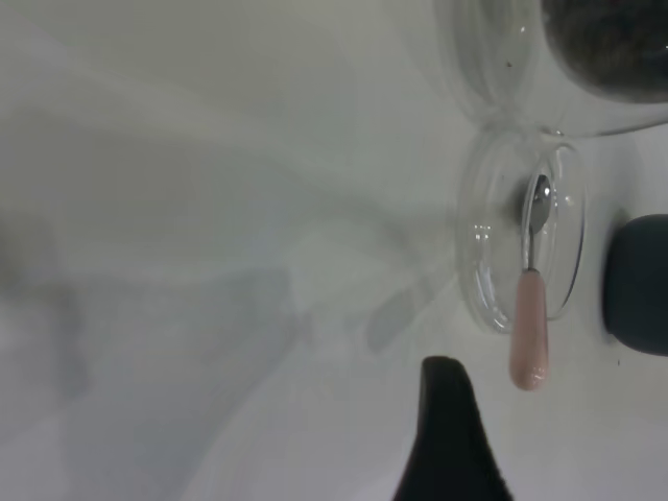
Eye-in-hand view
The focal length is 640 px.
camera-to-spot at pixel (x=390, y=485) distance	0.237m.
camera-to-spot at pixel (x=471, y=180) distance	0.265m.
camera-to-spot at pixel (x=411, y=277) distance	0.235m.
